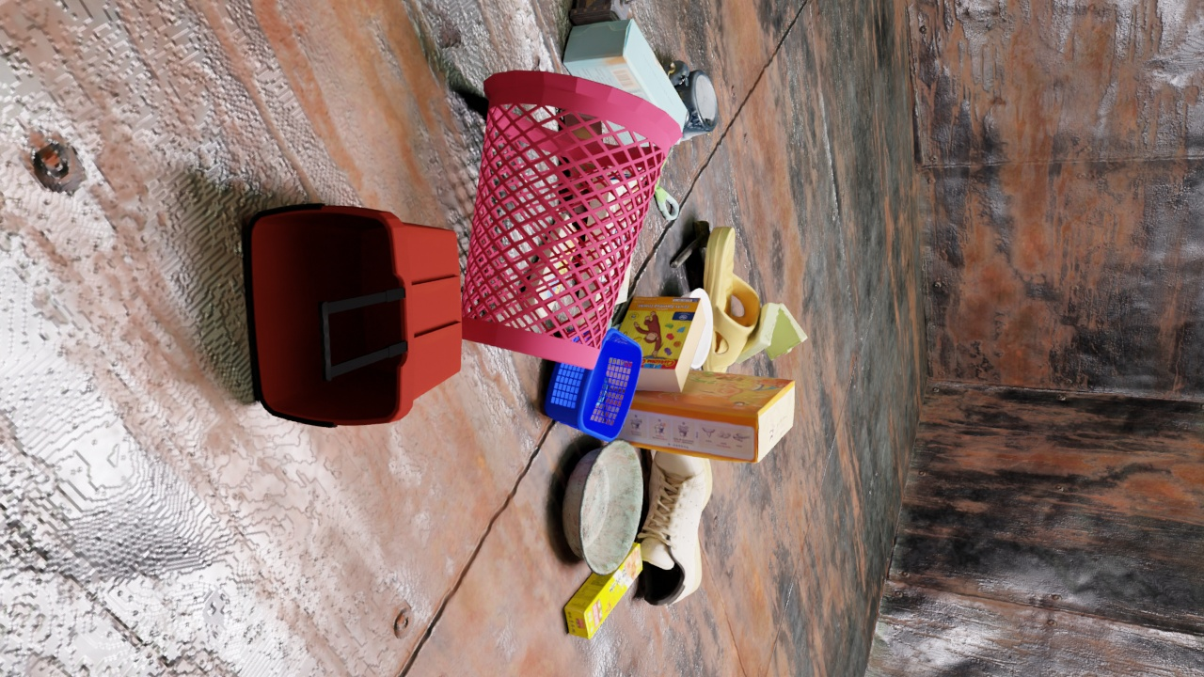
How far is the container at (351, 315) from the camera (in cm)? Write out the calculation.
Edges: (351, 207), (351, 426)
Actual size parallel to the image plane ≈ 14.5 cm
Apparent size = 426 - 207 = 219 px
Focal length ≈ 860 px
Distance from the camera = focal length * actual size / apparent size = 860 * 14.5 / 219 = 56.9 cm
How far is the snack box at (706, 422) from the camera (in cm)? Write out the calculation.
Edges: (630, 406), (792, 423)
Actual size parallel to the image plane ≈ 20.1 cm
Apparent size = sqrt((792 - 630)^2 + (423 - 406)^2) = 163 px
Distance from the camera = focal length * actual size / apparent size = 860 * 20.1 / 163 = 106.0 cm
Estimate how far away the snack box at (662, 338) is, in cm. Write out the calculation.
Edges: (662, 296), (662, 392)
Actual size parallel to the image plane ≈ 11.6 cm
Apparent size = 392 - 296 = 96 px
Distance from the camera = focal length * actual size / apparent size = 860 * 11.6 / 96 = 103.9 cm
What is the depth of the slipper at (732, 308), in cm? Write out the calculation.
Edges: (724, 226), (724, 372)
Actual size parallel to the image plane ≈ 21.8 cm
Apparent size = 372 - 226 = 146 px
Distance from the camera = focal length * actual size / apparent size = 860 * 21.8 / 146 = 128.4 cm
